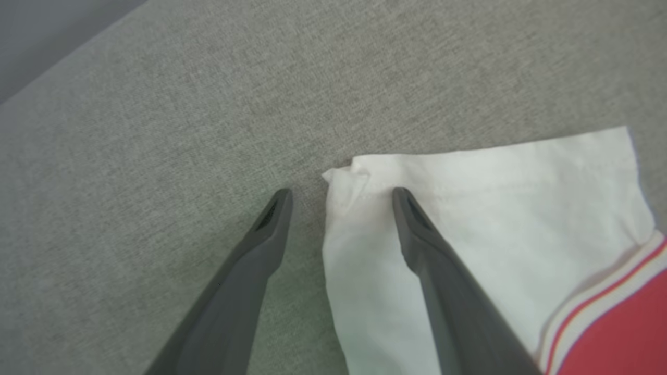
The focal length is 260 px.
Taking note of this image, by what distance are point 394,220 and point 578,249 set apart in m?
0.073

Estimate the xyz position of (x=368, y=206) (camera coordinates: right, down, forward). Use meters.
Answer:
(0.014, 0.011, 0.102)

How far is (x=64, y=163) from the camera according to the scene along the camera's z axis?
0.107m

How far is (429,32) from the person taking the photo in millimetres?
106

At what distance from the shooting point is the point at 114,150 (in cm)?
10.6

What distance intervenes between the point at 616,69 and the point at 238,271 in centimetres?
17.0

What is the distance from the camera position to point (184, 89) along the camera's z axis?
107mm

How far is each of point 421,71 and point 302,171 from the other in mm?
64

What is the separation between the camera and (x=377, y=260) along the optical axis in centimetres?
10.4

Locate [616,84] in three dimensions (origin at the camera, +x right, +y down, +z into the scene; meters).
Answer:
(0.124, -0.041, 0.104)

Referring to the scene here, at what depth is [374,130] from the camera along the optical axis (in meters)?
0.104

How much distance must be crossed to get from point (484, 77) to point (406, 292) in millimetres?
95

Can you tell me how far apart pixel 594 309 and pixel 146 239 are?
19.3 cm

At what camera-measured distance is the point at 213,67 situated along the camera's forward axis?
0.107 m

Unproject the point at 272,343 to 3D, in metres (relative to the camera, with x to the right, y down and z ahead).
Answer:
(-0.025, 0.069, 0.104)

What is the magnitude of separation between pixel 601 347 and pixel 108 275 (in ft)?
0.715

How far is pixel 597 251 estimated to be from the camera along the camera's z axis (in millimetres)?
97

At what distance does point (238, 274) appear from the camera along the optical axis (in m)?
0.067
